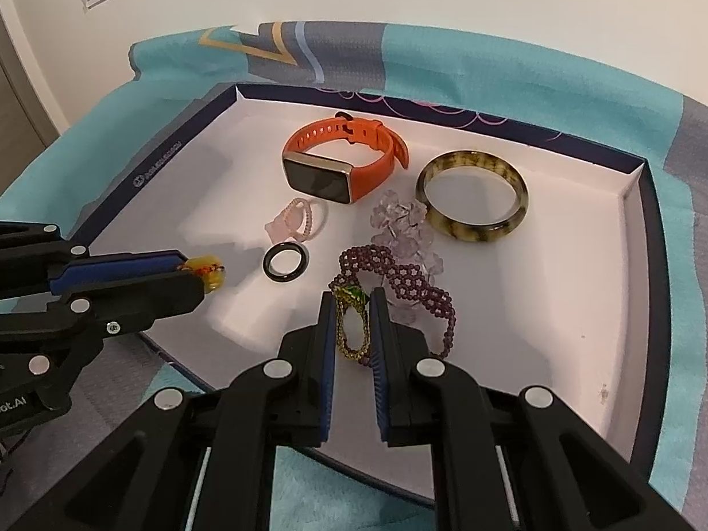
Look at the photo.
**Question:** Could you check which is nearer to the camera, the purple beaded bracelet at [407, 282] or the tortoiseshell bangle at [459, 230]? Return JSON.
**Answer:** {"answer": "purple beaded bracelet"}

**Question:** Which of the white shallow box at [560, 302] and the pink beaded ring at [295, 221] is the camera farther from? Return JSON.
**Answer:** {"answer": "pink beaded ring"}

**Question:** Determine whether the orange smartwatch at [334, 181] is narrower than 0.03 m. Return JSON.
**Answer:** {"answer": false}

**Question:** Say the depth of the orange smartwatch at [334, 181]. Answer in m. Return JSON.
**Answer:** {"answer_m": 0.182}

